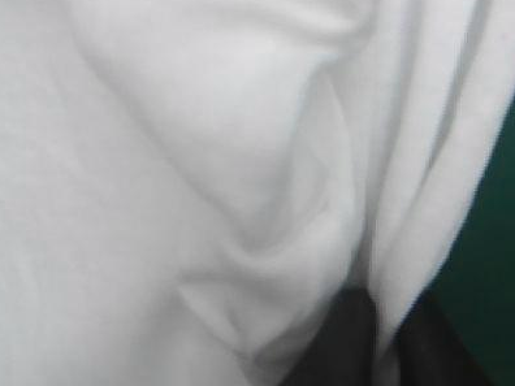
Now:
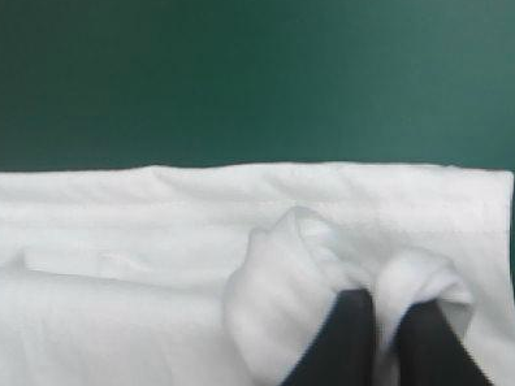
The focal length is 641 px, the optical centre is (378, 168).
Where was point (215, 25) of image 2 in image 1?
out of view
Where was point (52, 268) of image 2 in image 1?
out of view
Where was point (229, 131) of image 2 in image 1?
out of view
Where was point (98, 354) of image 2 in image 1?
out of view
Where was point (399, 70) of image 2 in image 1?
out of view
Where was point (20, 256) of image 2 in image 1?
out of view
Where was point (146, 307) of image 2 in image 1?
out of view
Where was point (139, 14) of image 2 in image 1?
out of view
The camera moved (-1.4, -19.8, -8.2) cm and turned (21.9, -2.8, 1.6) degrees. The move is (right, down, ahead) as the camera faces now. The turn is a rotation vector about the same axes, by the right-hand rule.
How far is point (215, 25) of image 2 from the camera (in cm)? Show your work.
In image 1: out of view, so can't triangulate
Depth by eye ≈ 21.2 cm
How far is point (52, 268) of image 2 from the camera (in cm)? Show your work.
In image 1: out of view, so can't triangulate
Depth by eye ≈ 20.2 cm
